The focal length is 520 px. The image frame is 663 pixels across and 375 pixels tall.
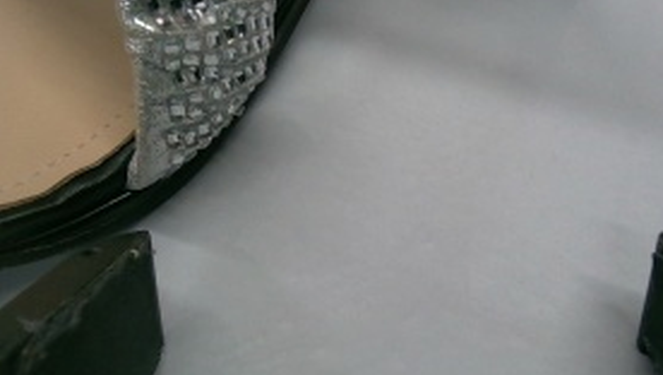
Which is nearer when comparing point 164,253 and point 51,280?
point 51,280

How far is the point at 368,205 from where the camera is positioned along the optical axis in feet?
0.37

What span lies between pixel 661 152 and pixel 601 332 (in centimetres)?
4.9

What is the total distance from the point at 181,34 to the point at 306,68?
53 mm

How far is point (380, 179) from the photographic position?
0.384 ft

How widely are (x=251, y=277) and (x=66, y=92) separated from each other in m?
0.05

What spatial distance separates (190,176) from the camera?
118mm

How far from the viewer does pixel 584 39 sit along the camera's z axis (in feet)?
0.45

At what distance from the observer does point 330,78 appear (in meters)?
0.13

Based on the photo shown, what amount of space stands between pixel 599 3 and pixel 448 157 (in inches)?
2.72

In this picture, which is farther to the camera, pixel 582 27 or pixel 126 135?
pixel 582 27

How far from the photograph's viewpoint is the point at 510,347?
0.10 meters

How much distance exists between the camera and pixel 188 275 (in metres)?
0.11

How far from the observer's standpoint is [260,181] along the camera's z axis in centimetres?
11.8

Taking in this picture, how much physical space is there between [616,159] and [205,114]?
91 millimetres

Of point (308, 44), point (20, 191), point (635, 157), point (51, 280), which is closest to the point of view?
point (51, 280)

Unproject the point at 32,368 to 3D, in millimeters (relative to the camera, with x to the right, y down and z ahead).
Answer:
(-32, 20, 56)

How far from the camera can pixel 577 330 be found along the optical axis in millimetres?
98

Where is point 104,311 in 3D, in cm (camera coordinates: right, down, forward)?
(-3.0, 1.7, 7.0)

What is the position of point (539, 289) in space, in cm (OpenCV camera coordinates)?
(4.2, 2.1, 10.3)

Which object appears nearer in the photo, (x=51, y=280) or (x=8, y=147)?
(x=51, y=280)

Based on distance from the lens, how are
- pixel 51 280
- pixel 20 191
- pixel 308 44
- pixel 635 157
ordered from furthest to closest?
pixel 308 44
pixel 635 157
pixel 20 191
pixel 51 280

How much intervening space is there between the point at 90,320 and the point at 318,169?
0.06 m
